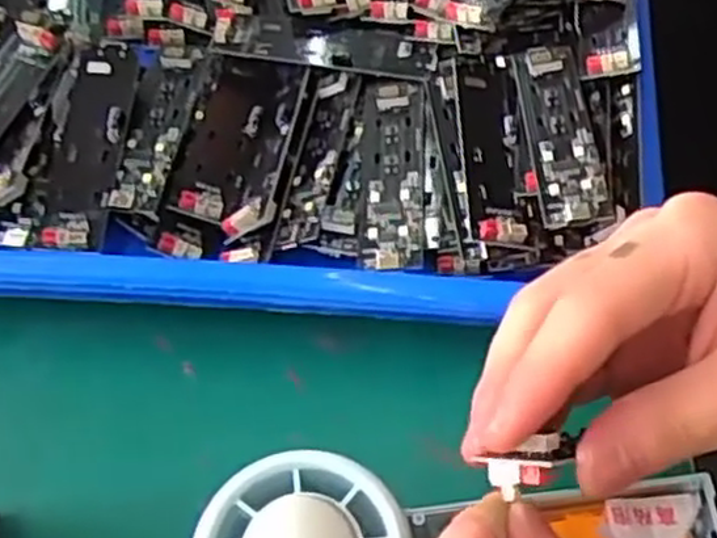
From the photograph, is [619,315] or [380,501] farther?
[380,501]

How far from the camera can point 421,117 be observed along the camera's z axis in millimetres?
355

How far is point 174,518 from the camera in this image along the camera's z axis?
312mm

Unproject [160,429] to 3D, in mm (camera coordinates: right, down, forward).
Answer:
(-71, 58, 334)

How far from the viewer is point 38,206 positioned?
342 millimetres

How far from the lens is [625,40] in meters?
0.35

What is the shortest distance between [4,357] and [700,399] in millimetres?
254

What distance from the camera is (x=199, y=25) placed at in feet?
1.31

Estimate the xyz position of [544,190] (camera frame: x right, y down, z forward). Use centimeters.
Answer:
(6.5, -2.7, 31.5)

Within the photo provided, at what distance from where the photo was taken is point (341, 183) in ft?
1.14

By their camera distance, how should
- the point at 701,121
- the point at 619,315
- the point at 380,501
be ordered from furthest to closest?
the point at 701,121 → the point at 380,501 → the point at 619,315

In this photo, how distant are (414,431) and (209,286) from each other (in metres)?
0.09

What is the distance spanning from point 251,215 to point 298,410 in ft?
0.23

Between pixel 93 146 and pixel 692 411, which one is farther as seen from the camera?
pixel 93 146

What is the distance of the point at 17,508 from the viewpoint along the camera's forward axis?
1.052ft

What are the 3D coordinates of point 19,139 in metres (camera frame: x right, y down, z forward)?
(-0.131, -0.050, 0.362)

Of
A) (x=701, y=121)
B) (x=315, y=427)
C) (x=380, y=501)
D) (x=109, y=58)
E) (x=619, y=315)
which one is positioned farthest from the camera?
(x=701, y=121)

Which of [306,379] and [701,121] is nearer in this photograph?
[306,379]

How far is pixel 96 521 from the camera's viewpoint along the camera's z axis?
31.8cm

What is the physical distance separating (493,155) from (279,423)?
125 mm

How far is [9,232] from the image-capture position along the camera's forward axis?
336mm

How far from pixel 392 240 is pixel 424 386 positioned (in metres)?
0.05

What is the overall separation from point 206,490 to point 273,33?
0.18 meters
